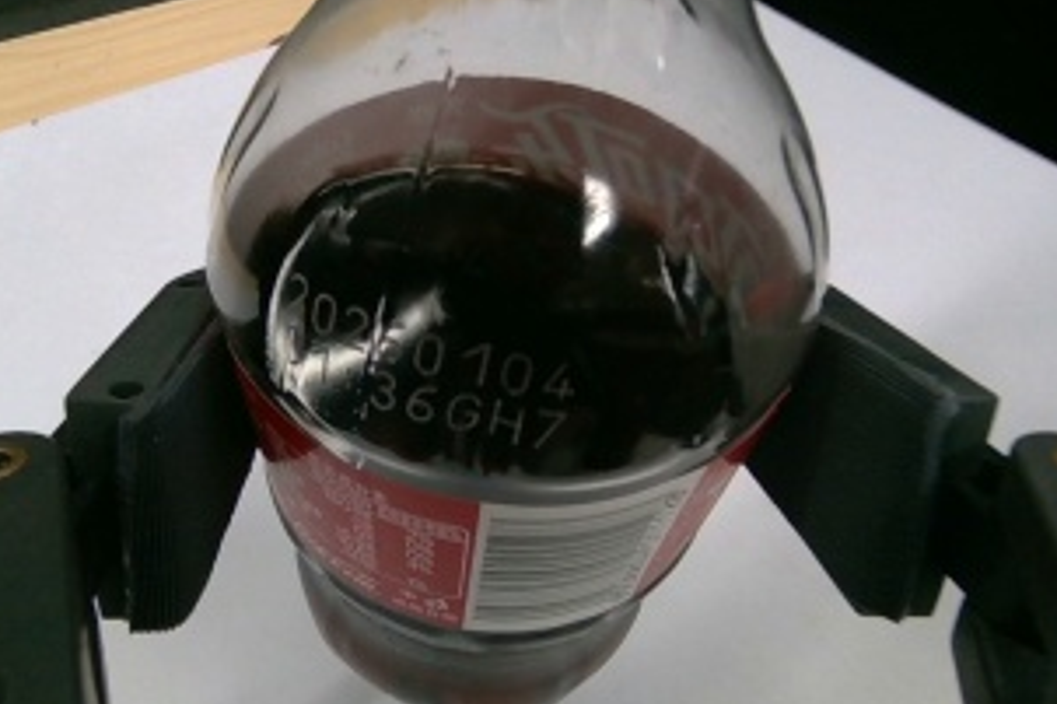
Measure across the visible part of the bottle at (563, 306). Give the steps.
Actual span ≈ 6.2 cm
Opposite edges: (218, 306), (817, 306)
Span in the image = 817 - 218 = 599 px
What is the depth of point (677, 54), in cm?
6.7
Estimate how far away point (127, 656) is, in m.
0.180
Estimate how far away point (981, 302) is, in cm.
30.9
